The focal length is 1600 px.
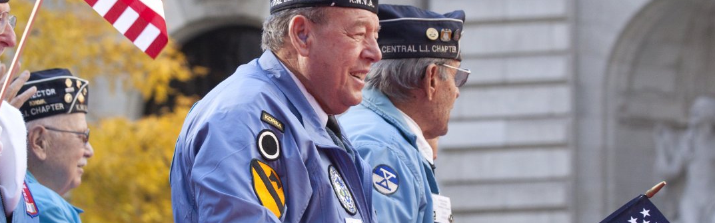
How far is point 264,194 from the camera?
15.6ft

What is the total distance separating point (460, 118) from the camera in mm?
19257

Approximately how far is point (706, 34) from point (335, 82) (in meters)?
14.5

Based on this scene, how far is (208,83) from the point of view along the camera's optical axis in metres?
21.7

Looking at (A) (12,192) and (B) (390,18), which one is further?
(B) (390,18)

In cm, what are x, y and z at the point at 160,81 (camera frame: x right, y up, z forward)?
(-223, 34, 1817)

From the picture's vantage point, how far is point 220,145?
477 centimetres

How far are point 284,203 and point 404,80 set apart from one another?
206cm

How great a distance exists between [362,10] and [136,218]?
38.9 feet

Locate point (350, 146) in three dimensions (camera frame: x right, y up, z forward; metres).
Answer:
(-0.02, -0.12, 5.45)

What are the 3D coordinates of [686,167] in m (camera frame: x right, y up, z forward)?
(3.76, -0.64, 18.55)

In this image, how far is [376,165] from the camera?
20.0ft

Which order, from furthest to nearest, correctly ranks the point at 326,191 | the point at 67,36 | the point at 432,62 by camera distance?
the point at 67,36 → the point at 432,62 → the point at 326,191

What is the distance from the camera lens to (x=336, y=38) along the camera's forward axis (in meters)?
5.27

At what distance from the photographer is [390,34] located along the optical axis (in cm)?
687

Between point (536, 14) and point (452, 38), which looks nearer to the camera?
point (452, 38)

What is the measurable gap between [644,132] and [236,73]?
14574mm

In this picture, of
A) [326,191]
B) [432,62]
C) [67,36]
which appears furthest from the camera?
[67,36]

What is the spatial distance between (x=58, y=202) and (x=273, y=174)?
6.51 ft

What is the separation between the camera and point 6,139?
17.0 feet

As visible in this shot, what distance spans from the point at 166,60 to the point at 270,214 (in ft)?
42.2

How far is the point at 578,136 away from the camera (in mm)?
19049
